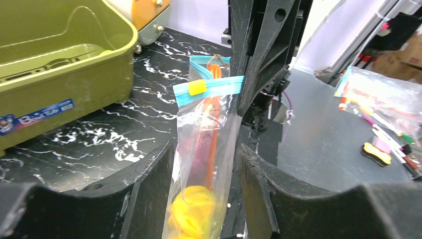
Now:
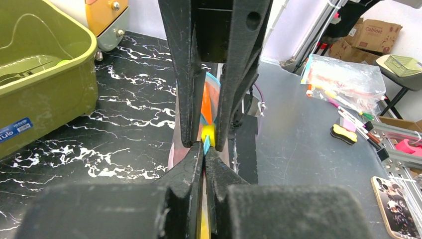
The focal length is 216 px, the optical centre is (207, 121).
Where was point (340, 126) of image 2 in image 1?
[373, 145]
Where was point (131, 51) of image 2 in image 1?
[167, 46]
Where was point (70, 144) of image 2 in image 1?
[103, 127]
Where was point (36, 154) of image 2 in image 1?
[74, 132]
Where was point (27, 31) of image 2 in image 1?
[79, 21]
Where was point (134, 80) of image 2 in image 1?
[166, 75]
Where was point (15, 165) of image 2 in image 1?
[56, 139]
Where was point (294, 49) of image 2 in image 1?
[332, 59]
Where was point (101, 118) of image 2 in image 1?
[132, 107]
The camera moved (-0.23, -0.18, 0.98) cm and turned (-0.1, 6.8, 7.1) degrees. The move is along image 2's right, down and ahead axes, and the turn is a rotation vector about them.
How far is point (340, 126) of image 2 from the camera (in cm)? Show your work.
Same point in image 1: (373, 145)
Lens distortion: small
Without the rotation = (373, 145) rotated by (0.1, -6.8, -7.1) degrees = (337, 125)
Parallax in x = 337 - 340 = -3 px, too small to triangulate
Estimated depth: about 64.5 cm
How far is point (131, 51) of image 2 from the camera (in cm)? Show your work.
Same point in image 1: (167, 46)
Lens distortion: small
Without the rotation = (167, 46) rotated by (0.1, -6.8, -7.1) degrees = (130, 50)
Parallax in x = 130 - 131 = -1 px, too small to triangulate
Estimated depth: about 68.1 cm
